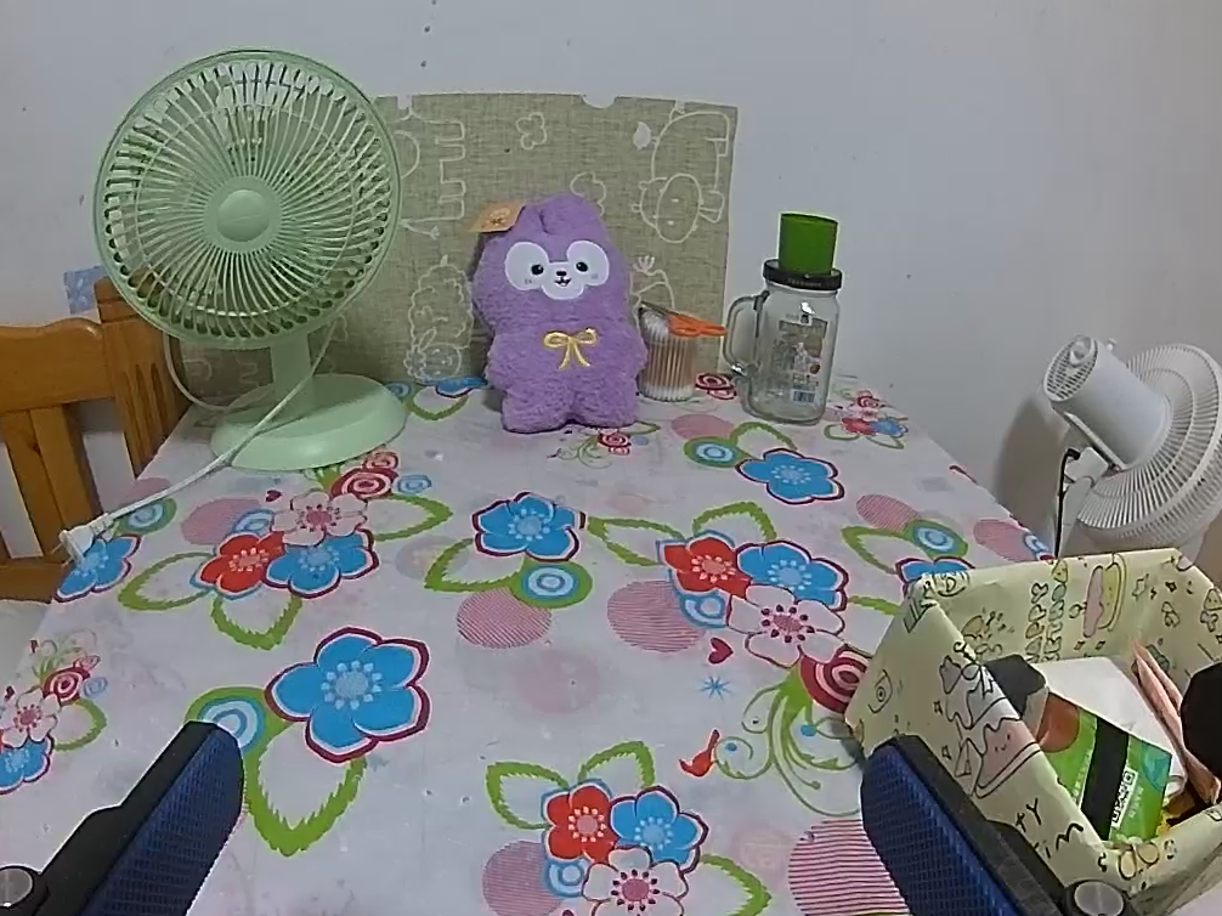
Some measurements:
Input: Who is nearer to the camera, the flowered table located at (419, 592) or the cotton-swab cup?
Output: the flowered table
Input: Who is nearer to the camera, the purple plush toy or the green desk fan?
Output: the green desk fan
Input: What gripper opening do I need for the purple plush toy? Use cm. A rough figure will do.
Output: 12 cm
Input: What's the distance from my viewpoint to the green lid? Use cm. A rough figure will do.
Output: 59 cm
